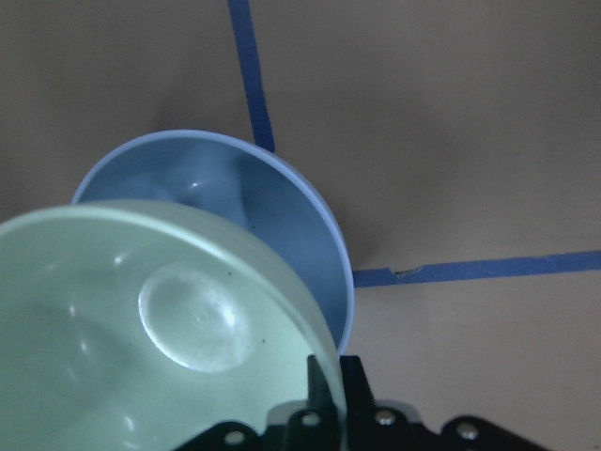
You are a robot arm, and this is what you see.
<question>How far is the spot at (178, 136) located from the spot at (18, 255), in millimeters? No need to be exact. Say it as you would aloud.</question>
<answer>Eighty millimetres</answer>
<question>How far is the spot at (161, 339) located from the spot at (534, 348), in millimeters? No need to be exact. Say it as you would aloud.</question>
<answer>One hundred eighty-five millimetres</answer>
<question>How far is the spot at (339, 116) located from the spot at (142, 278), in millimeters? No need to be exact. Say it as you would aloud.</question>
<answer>One hundred seventeen millimetres</answer>
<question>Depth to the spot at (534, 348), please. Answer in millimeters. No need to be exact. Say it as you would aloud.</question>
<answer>Two hundred twenty-four millimetres</answer>
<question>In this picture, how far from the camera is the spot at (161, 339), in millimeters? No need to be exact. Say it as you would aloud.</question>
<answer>One hundred ninety-nine millimetres</answer>
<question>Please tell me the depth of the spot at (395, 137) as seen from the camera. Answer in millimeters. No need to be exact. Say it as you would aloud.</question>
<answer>Two hundred eight millimetres</answer>
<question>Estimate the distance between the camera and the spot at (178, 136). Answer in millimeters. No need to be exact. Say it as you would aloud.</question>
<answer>One hundred ninety-two millimetres</answer>
